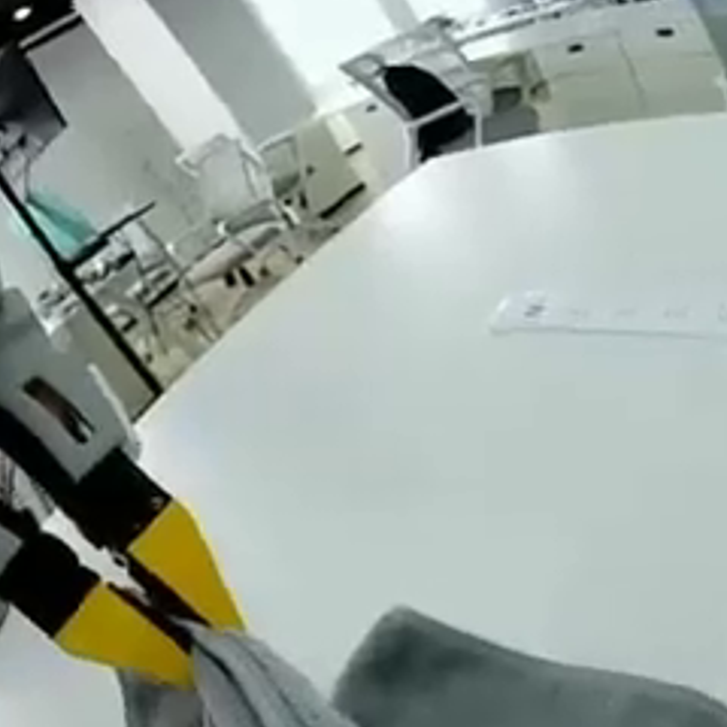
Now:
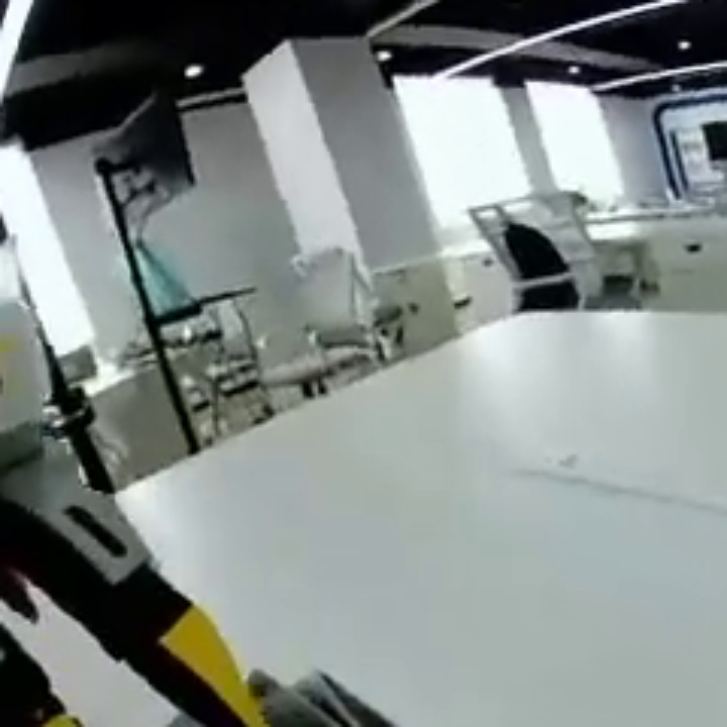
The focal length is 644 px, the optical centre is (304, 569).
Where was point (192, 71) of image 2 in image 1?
[21, 13]
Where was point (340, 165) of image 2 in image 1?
[197, 55]
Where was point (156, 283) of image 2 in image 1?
[57, 230]
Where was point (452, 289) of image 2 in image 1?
[341, 140]
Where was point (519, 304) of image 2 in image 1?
[418, 143]
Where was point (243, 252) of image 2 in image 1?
[129, 169]
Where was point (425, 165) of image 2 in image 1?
[280, 30]
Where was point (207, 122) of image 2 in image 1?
[54, 55]
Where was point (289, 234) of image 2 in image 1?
[167, 138]
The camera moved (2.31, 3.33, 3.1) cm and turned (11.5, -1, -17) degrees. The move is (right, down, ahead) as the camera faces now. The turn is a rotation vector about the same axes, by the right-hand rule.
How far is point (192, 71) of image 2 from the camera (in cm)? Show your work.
Same point in image 1: (21, 13)
Lens distortion: too large to triangulate
Depth by eye ≈ 373.2 cm
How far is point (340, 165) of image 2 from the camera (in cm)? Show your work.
Same point in image 1: (197, 55)
Lens distortion: too large to triangulate
Depth by eye ≈ 384.4 cm
